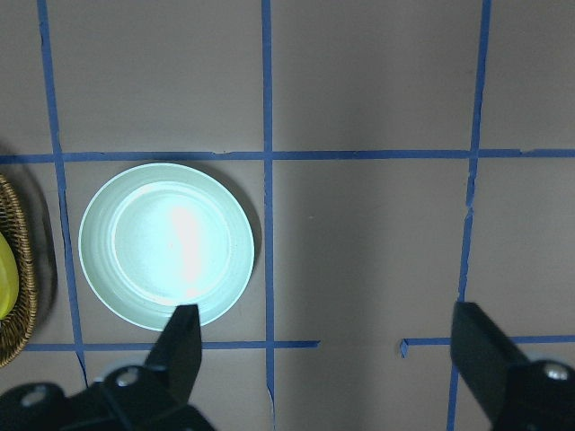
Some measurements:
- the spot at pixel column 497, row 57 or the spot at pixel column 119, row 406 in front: The spot at pixel column 119, row 406.
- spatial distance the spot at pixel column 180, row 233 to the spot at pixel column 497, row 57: 0.413 metres.
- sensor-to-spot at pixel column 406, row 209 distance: 0.501 metres.
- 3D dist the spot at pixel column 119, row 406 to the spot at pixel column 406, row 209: 0.447 metres.
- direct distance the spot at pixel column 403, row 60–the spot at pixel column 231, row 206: 0.253 metres.
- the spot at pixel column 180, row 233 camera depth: 0.496 metres.
